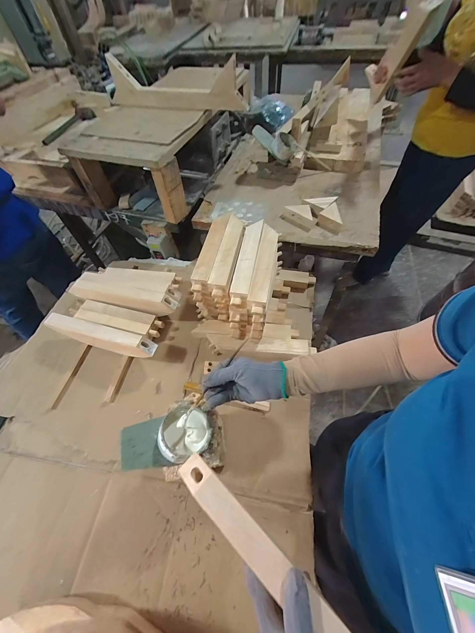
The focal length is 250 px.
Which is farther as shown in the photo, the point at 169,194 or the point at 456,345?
the point at 169,194

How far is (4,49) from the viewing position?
127.6 centimetres

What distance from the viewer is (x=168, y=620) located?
0.416 meters

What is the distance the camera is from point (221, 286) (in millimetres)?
569

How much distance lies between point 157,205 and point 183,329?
0.497 metres

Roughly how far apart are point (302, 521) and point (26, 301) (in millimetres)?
1391

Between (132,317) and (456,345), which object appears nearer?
(456,345)

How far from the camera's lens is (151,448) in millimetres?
410

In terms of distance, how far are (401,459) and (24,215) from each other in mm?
1245

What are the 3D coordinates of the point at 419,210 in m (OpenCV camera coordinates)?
(0.918, -0.535, 1.241)

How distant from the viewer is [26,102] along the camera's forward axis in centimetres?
129.1

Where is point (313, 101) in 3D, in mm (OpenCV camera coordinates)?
(362, -1033, 1181)

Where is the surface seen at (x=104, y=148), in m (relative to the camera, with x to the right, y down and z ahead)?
(-0.403, -0.510, 0.747)

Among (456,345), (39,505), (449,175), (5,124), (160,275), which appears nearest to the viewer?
(456,345)

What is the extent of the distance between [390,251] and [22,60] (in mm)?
2308

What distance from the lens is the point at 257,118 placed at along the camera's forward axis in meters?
1.178

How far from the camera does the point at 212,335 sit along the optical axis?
67.4 cm

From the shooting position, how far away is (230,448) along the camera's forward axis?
54.2 centimetres

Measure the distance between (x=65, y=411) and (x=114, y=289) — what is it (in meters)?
0.333

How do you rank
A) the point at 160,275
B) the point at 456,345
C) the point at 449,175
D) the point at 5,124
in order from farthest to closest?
the point at 5,124, the point at 449,175, the point at 160,275, the point at 456,345

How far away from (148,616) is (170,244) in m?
0.936

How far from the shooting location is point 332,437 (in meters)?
0.497

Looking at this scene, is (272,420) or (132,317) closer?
(272,420)
